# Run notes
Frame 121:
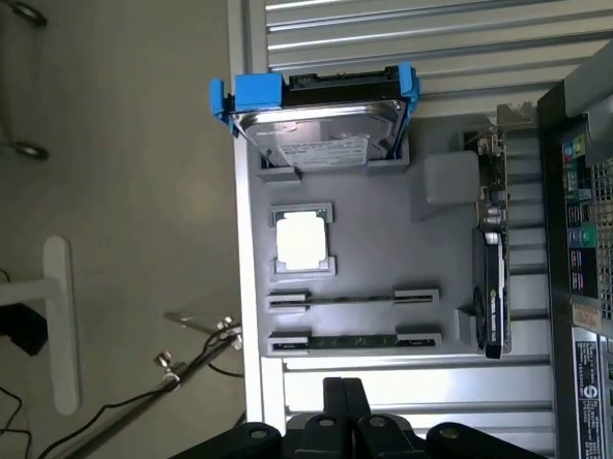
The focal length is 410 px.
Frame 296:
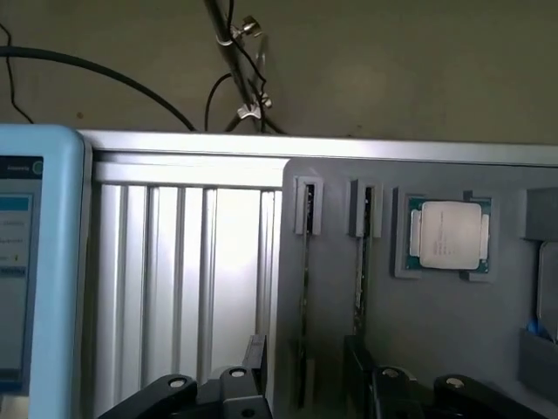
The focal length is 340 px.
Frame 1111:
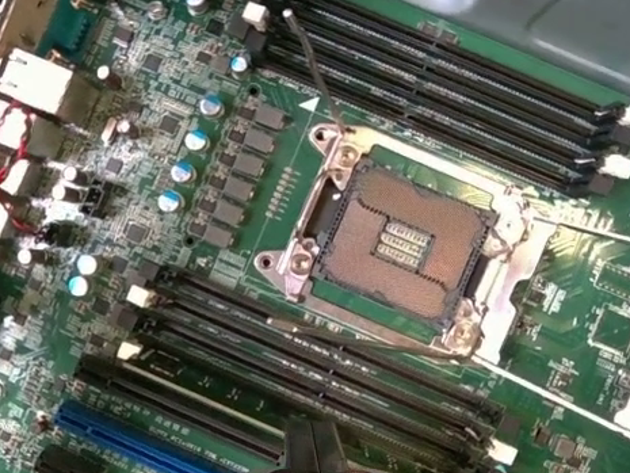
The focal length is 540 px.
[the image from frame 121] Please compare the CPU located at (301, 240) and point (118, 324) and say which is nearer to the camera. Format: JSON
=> {"answer": "CPU located at (301, 240)"}
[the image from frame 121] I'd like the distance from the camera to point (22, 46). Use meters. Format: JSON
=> {"answer_m": 1.45}
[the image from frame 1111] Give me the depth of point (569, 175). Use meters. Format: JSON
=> {"answer_m": 0.22}
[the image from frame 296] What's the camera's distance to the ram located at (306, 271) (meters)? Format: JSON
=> {"answer_m": 0.23}
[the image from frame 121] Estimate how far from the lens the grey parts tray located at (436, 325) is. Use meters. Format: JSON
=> {"answer_m": 0.35}
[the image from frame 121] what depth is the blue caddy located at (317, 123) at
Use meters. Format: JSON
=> {"answer_m": 0.24}
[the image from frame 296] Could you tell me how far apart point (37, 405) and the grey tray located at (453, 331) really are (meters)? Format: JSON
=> {"answer_m": 0.26}
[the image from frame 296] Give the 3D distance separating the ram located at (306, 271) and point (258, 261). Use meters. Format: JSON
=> {"answer_m": 0.04}
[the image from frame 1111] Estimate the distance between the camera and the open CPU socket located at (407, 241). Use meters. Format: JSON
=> {"answer_m": 0.22}
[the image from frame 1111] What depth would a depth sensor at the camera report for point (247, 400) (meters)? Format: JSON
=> {"answer_m": 0.20}
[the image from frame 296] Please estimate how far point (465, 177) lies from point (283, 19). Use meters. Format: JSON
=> {"answer_m": 1.07}
